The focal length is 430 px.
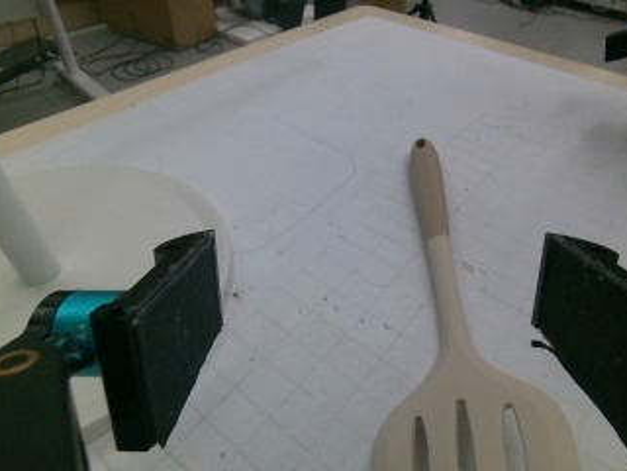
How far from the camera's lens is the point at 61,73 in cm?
180.6

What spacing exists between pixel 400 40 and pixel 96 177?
1.405 feet

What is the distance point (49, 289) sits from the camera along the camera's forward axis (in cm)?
24.1

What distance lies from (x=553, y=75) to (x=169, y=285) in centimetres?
55.9

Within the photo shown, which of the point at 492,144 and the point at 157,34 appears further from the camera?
the point at 157,34

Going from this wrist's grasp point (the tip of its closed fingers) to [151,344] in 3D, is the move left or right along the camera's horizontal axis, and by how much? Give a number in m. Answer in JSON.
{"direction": "left", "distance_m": 0.041}

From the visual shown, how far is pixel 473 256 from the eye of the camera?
278mm

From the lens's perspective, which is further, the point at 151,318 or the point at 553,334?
the point at 553,334

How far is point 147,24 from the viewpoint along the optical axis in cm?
209.8

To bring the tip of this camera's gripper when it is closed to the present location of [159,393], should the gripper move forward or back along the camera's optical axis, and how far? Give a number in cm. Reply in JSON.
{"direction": "back", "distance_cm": 4.2}

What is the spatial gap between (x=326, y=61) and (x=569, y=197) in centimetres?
31.1

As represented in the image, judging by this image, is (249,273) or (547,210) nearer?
(249,273)

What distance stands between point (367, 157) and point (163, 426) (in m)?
0.31

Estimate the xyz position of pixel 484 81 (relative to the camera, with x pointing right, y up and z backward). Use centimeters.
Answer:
(19.6, 17.6, -47.5)

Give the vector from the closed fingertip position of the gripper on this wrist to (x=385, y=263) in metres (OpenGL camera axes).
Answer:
(0.031, -0.011, -0.160)

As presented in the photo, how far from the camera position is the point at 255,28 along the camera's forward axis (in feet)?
7.42

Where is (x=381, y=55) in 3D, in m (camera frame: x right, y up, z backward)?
(0.084, 0.221, -0.519)

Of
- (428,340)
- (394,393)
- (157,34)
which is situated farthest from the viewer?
(157,34)

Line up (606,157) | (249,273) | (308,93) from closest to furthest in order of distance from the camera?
(249,273) → (606,157) → (308,93)

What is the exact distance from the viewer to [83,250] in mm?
263

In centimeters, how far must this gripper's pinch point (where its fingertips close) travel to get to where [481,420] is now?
13.5

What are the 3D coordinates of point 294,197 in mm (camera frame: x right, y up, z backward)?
(-13, 29, -319)

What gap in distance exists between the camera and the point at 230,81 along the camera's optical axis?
45.7 centimetres

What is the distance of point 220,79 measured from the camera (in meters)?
0.46

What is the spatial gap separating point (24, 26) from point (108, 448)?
2.38 meters

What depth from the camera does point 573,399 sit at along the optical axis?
0.679 feet

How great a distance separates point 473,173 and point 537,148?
83 mm
